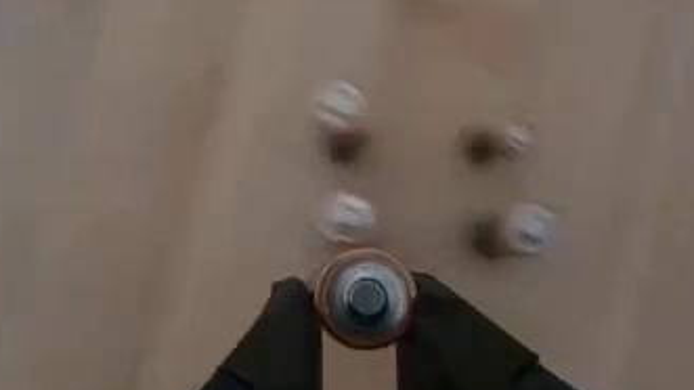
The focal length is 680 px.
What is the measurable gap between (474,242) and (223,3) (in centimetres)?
11.2

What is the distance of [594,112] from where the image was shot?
21.6cm

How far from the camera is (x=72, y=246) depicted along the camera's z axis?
0.21 meters

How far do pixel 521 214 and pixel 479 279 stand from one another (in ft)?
0.17

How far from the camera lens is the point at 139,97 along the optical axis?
220mm

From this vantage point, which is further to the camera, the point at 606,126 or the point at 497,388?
the point at 606,126

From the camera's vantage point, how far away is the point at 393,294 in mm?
95

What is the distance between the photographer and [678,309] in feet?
0.69

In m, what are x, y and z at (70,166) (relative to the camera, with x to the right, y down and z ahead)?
(-0.092, -0.009, 0.218)

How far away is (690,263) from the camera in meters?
0.21

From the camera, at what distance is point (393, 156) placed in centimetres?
21.6

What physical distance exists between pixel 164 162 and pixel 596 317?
0.14 meters

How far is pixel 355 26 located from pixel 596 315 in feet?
0.38

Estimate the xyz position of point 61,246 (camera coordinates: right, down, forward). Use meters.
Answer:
(-0.094, 0.017, 0.215)

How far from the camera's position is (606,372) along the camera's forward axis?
0.679 ft

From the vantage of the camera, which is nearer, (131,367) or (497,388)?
(497,388)

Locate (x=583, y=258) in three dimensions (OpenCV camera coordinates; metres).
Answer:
(0.070, 0.019, 0.211)

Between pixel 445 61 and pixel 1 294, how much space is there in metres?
0.16

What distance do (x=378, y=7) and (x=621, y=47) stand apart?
0.08 m

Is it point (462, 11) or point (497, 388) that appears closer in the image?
point (497, 388)

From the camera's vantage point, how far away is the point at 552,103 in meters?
0.22
